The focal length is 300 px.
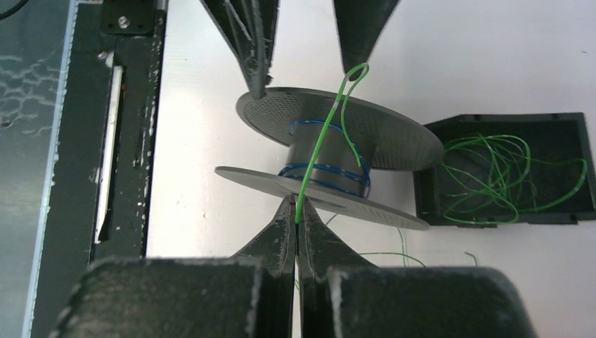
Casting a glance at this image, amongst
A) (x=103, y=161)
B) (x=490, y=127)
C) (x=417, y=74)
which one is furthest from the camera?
(x=417, y=74)

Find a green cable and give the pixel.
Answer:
(320,144)

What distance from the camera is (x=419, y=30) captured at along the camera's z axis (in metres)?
0.430

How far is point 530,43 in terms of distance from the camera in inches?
17.01

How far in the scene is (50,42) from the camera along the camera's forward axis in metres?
0.404

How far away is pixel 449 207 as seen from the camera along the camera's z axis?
0.367 m

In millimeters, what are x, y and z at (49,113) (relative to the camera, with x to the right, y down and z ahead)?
(-325, -72, 388)

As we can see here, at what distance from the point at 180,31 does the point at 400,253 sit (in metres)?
0.416

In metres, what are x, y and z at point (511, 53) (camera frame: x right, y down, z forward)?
(0.302, -0.166, 0.429)

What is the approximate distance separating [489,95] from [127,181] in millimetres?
496

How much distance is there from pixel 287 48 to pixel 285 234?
0.373 meters

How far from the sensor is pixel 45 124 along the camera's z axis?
15.17 inches

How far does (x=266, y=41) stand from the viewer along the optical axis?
174 millimetres

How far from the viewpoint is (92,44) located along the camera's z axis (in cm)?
40.4

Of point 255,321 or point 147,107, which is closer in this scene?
point 255,321

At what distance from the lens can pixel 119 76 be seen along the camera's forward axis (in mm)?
401

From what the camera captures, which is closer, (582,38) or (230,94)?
(230,94)

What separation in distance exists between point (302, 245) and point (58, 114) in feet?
1.455
